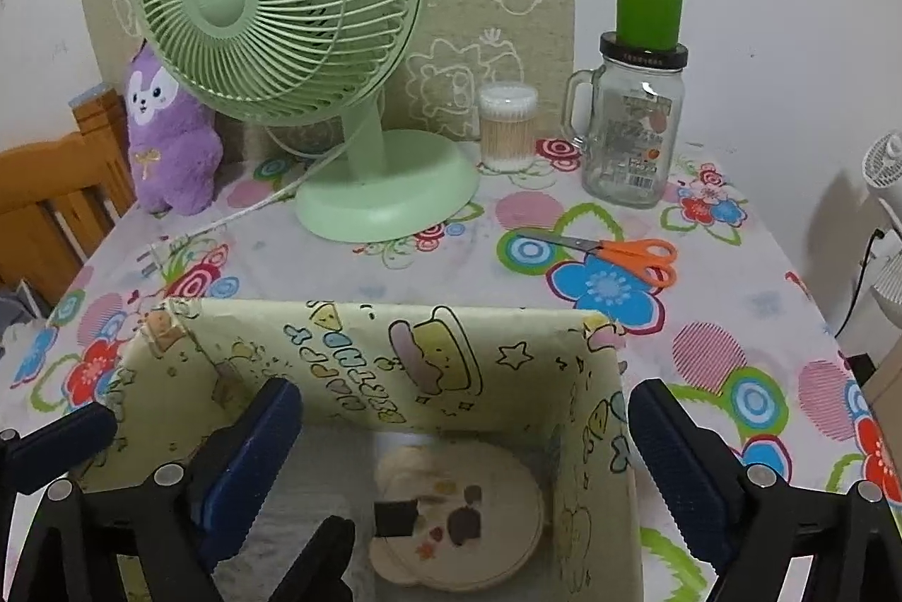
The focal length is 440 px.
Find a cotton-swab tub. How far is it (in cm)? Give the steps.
Position in the image: (507, 126)
Edges: (479, 127), (533, 127)
Size in the image = 533 - 479 = 54 px
True size ≈ 5.1 cm
Depth = focal length * true size / size in the image = 440 * 5.1 / 54 = 41.6 cm
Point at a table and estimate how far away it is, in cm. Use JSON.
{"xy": [750, 316], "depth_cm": 26.3}
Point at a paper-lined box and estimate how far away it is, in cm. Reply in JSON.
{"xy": [396, 345], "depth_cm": 16.8}
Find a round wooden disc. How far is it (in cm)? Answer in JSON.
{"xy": [459, 521], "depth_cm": 17.0}
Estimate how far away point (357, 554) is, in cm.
15.5
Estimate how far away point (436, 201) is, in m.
0.365
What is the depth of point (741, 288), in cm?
28.3
